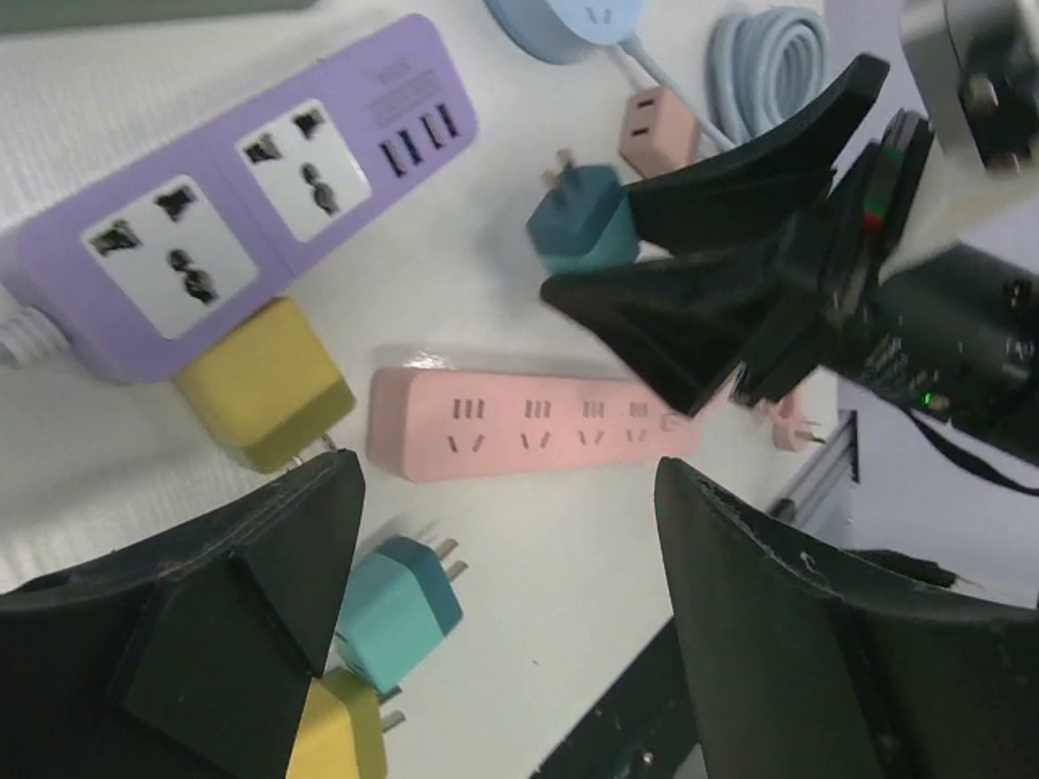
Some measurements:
Query: Find the distance between the teal plug at x=582, y=223 and the camera. Tell me briefly.
Result: Close to 9.3 inches.
Query: Which is further into the scene, the purple power strip or the round blue socket hub? Answer in a sentence.
Result: That would be the round blue socket hub.
Query: Before I do anything, I need to know how wide the teal plug at x=582, y=223 is. Answer in a sentence.
Result: It's about 1.6 inches across.
